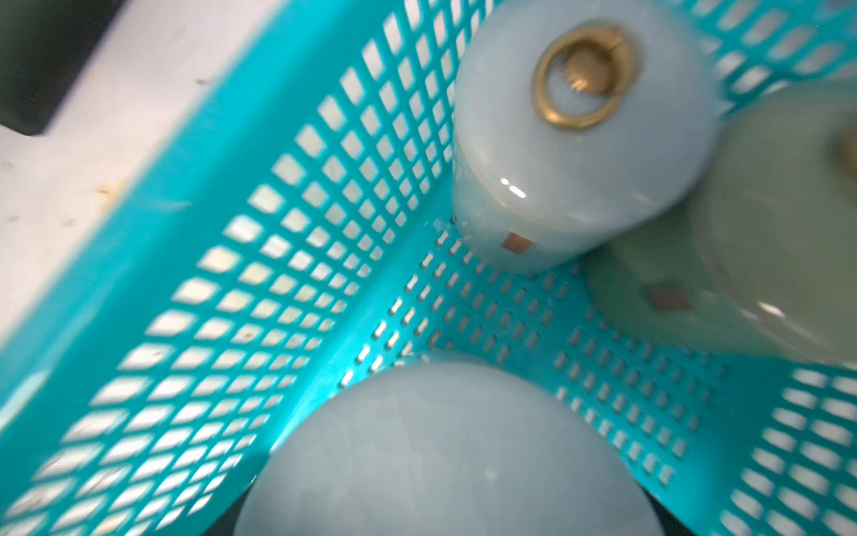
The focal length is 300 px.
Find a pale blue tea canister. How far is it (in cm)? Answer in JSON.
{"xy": [587, 84], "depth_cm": 7.9}
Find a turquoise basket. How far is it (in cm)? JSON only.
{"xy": [278, 265], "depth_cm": 10.6}
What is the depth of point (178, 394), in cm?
9.9
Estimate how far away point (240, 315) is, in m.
0.104
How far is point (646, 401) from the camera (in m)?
0.158
